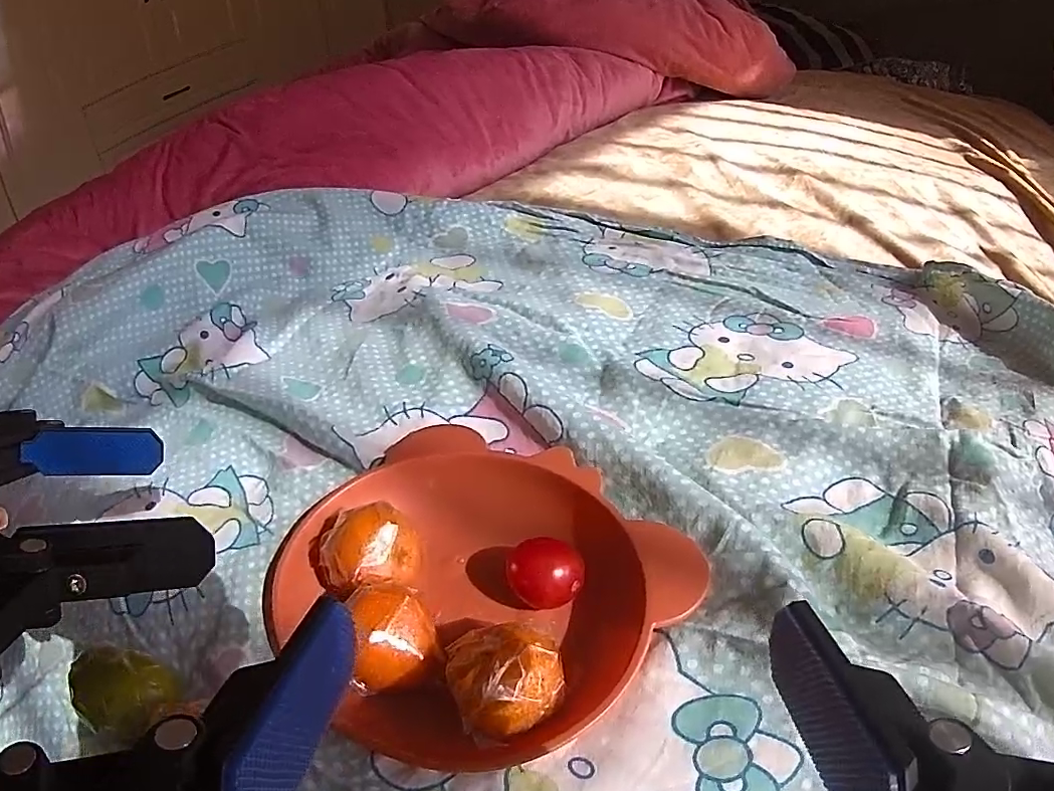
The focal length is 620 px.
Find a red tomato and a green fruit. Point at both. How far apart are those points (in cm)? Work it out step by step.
Red tomato: at (544, 567), depth ~ 22.7 cm
Green fruit: at (119, 685), depth ~ 18.1 cm
Difference in the image plane ~ 17.3 cm
Depth difference = 22.7 - 18.1 = 4.6 cm
Straight-line distance = sqrt(difference in the image plane**2 + depth difference**2) = sqrt(17.3**2 + 4.6**2) = 17.9 cm
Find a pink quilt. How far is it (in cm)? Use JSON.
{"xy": [476, 127], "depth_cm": 59.0}
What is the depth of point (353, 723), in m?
0.187
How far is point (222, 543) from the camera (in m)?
0.269
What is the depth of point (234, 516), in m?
0.285
